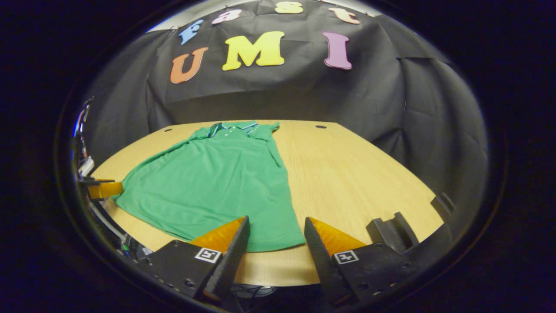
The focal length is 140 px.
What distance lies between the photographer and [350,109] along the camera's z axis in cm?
64.9

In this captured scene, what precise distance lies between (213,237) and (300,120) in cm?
73.2

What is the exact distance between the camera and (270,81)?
0.61 m

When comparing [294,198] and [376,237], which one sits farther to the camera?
[294,198]

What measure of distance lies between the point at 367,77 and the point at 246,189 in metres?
0.85

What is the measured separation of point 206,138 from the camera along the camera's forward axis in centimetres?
43.1

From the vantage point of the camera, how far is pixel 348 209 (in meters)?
0.18

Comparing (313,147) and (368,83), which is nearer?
(313,147)

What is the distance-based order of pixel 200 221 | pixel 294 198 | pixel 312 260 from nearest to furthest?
pixel 312 260 → pixel 200 221 → pixel 294 198

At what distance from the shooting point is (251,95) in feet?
2.15

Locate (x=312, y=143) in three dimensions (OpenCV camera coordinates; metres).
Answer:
(0.102, -0.059, 0.420)

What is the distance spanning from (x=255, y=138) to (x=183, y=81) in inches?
28.67

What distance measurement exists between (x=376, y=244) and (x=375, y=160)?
33.6cm

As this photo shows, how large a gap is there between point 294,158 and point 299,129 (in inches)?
10.84

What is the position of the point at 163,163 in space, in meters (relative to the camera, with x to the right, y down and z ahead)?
(-0.302, 0.008, 0.276)

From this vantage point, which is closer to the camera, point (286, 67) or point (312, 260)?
point (312, 260)

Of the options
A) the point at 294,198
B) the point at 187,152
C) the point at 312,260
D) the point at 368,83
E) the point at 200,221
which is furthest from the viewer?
the point at 368,83

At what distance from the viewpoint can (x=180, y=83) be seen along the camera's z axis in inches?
23.09

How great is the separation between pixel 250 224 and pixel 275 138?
0.34m

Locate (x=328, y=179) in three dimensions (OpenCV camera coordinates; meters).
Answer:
(0.094, 0.040, 0.253)

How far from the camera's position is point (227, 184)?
0.23m

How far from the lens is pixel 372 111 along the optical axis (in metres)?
0.62

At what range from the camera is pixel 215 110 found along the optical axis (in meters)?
0.70
